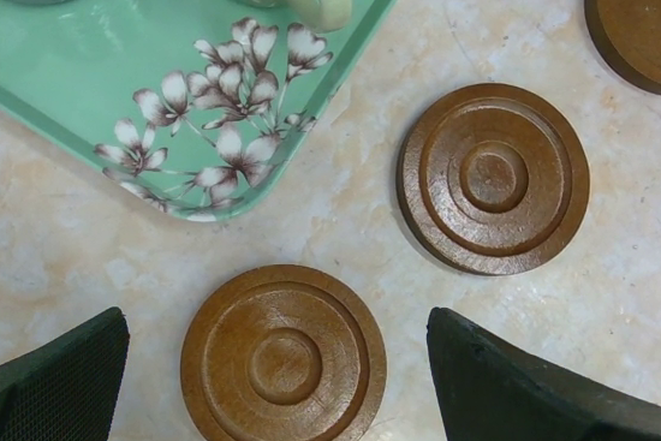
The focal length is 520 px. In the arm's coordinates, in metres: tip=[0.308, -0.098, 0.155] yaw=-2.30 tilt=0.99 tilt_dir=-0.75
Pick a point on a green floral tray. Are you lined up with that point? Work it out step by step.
Green floral tray: pixel (177, 83)
Going straight down, the gripper lands at: (270, 321)
Offset right in the image ≈ -0.052 m
Offset up in the image ≈ 0.130 m
Image right, in the arm's axes = (cos(yaw), sin(yaw)) = (cos(-2.30), sin(-2.30)) = (-0.666, -0.746)
Image up, in the arm's axes = (-sin(yaw), cos(yaw)) = (0.746, -0.666)
Move = offset right × image right + offset up × image up = -0.052 × (-0.666, -0.746) + 0.130 × (0.746, -0.666) = (0.132, -0.048) m
New position = tip + move = (0.308, -0.098) + (0.132, -0.048) = (0.440, -0.146) m
Distance to move = √(0.132² + (-0.048)²) = 0.140 m
Lined up (within 0.02 m)? 0.140 ≥ 0.02, so no
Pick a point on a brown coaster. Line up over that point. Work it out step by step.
Brown coaster: pixel (284, 347)
Going straight down, the gripper lands at: (270, 321)
Offset right in the image ≈ 0.008 m
Offset up in the image ≈ -0.015 m
Image right, in the arm's axes = (cos(yaw), sin(yaw)) = (cos(-2.30), sin(-2.30)) = (-0.666, -0.746)
Image up, in the arm's axes = (-sin(yaw), cos(yaw)) = (0.746, -0.666)
Move = offset right × image right + offset up × image up = 0.008 × (-0.666, -0.746) + (-0.015) × (0.746, -0.666) = (-0.017, 0.004) m
New position = tip + move = (0.308, -0.098) + (-0.017, 0.004) = (0.291, -0.094) m
Distance to move = √((-0.017)² + 0.004²) = 0.017 m
Lined up before the move (within 0.02 m)? 0.017 < 0.02, so yes
